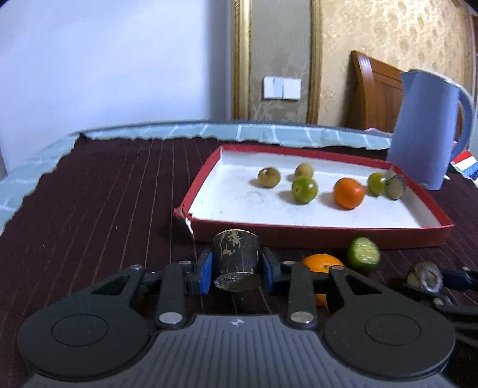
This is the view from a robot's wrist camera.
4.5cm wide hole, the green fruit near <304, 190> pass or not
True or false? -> true
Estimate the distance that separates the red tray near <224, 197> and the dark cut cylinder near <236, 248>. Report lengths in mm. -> about 152mm
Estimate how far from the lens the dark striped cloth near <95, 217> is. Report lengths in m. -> about 0.245m
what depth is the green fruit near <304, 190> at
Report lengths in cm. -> about 26.2cm
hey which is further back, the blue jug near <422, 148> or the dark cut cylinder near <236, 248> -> the blue jug
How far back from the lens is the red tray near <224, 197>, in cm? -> about 28.3cm
